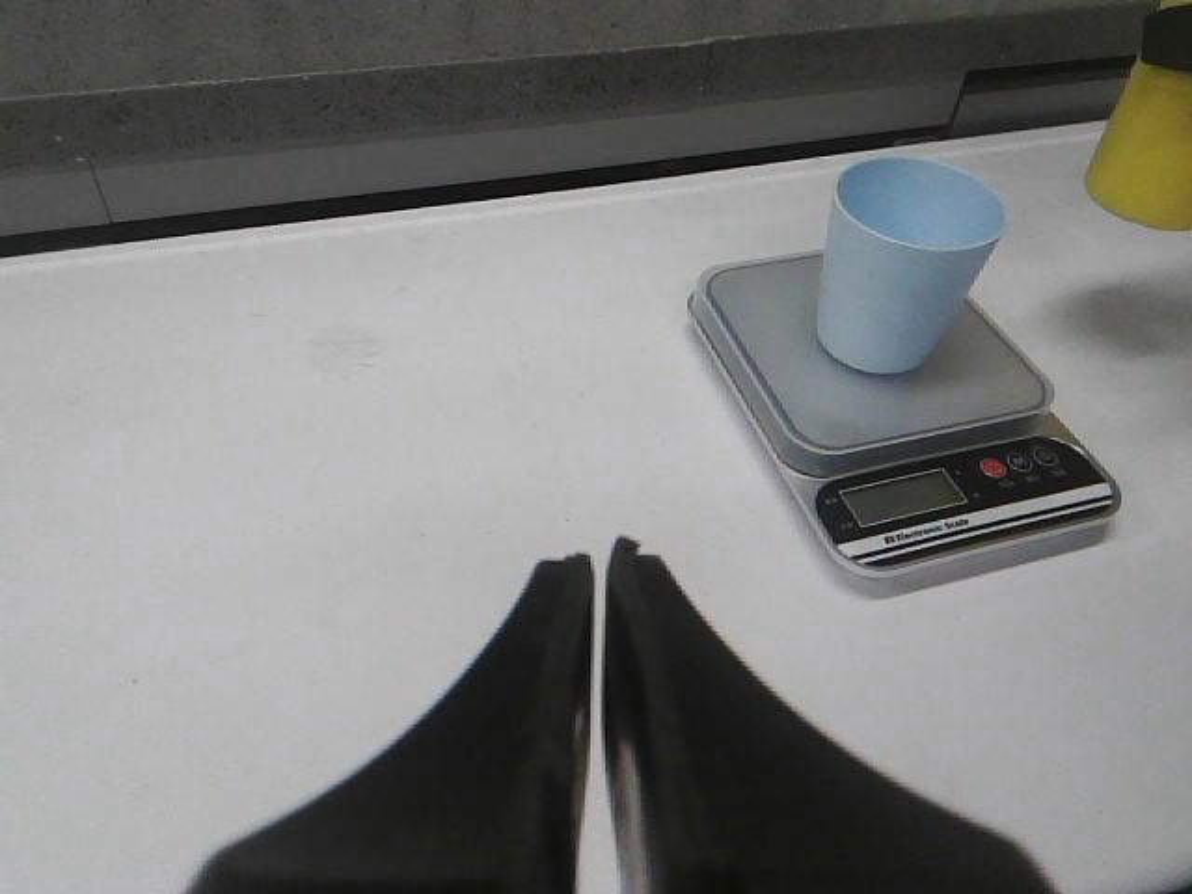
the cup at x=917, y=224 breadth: 6.4 centimetres.
